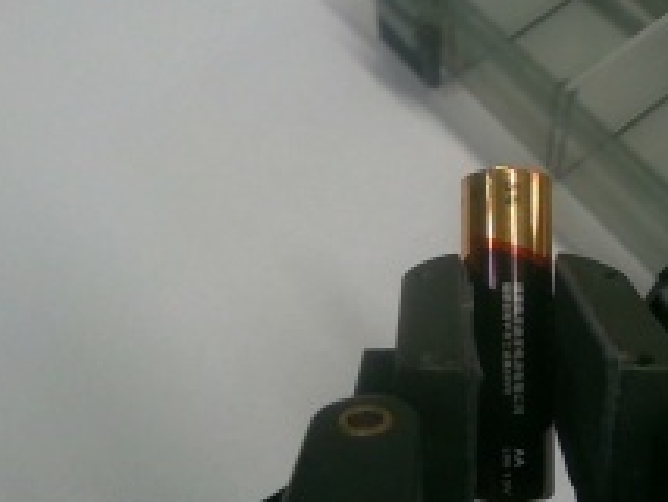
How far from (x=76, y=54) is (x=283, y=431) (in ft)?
0.50

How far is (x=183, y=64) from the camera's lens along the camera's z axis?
0.24 meters

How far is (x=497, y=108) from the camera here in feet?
0.65

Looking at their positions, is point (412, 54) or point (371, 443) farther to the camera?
point (412, 54)

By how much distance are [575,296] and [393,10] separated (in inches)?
5.37

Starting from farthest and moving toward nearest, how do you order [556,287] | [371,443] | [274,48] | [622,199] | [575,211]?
[274,48], [575,211], [622,199], [556,287], [371,443]

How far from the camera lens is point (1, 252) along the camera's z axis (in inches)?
8.80

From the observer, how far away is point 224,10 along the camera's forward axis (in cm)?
24.8

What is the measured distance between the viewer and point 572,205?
0.19m

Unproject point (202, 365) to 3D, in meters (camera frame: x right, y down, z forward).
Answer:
(-0.035, 0.032, 0.194)

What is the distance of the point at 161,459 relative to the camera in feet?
0.61

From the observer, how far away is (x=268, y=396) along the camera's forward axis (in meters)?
0.19

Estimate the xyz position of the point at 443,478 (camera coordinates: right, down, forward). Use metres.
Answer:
(0.012, 0.025, 0.072)

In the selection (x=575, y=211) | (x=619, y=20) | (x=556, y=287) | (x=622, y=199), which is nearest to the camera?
(x=556, y=287)

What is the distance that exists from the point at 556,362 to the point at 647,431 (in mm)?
23

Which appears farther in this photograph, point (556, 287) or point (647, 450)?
point (556, 287)

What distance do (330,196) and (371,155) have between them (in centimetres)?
1.8

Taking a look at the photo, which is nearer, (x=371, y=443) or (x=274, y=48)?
(x=371, y=443)

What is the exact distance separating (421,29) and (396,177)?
42 millimetres

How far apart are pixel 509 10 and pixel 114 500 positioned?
7.03 inches

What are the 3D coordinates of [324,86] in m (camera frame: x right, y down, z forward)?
(-0.002, -0.053, 0.226)

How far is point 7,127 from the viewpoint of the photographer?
0.24 meters

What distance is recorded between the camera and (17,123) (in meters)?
0.24
